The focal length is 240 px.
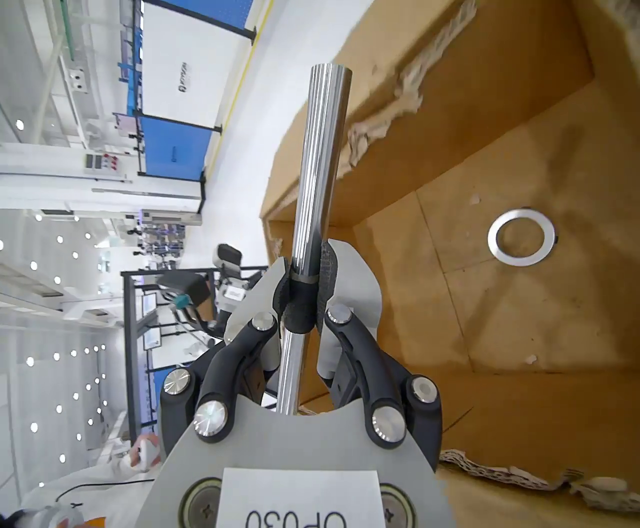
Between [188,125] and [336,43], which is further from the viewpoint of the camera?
[188,125]

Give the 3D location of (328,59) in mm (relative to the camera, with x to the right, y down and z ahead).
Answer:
(134, -1234, 1476)

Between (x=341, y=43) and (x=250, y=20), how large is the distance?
1.63 metres

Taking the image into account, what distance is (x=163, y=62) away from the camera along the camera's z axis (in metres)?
2.53

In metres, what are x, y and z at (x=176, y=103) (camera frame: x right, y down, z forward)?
(-1.700, -1.953, 3.048)

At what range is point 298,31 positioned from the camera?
1730 mm

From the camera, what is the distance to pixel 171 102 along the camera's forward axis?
302.6 centimetres

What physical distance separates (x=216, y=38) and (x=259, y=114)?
3.128 ft

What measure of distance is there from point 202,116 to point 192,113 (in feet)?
0.44

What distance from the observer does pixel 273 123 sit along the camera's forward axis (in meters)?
2.18

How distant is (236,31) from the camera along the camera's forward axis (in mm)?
2335

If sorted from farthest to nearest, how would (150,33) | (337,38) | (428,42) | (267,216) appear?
(150,33) > (337,38) > (267,216) > (428,42)

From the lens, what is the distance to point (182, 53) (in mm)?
2483

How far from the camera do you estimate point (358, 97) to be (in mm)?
170

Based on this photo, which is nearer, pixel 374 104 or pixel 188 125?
pixel 374 104

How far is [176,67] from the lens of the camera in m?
2.61

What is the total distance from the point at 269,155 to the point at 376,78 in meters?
2.30
